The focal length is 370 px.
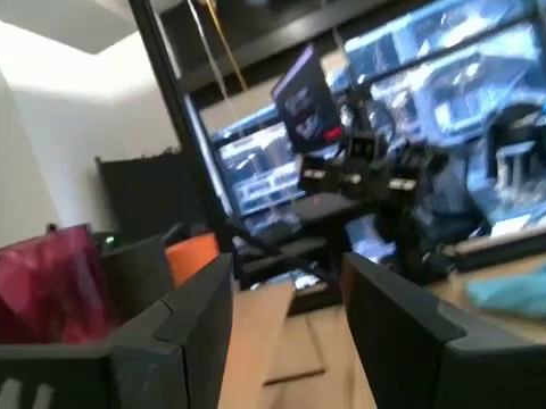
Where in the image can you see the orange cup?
(190, 256)

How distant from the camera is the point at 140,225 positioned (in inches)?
130.92

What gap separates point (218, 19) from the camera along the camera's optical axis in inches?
152.38

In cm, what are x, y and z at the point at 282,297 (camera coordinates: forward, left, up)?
(47.4, -1.2, -11.9)

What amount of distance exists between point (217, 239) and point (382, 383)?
0.740 meters

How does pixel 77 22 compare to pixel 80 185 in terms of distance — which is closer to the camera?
pixel 80 185

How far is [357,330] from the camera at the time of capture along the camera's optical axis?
93mm

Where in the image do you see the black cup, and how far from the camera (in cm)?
(139, 273), 31.8 cm

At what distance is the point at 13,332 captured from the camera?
0.224 meters

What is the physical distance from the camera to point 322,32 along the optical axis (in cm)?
369.4

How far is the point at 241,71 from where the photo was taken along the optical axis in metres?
3.913

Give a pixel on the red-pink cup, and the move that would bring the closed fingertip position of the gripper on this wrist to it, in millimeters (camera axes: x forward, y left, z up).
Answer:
(30, 283), offset (119, 162, -32)

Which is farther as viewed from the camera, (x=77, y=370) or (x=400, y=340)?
(x=400, y=340)

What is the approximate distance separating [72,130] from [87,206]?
28.19 inches

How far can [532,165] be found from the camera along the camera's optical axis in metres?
3.201

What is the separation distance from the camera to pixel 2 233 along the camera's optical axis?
2.914 m

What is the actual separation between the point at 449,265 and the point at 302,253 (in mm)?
483

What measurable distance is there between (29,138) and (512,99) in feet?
13.769

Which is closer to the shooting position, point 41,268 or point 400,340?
point 400,340

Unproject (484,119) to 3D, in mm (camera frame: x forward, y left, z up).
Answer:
(3498, -1956, 788)
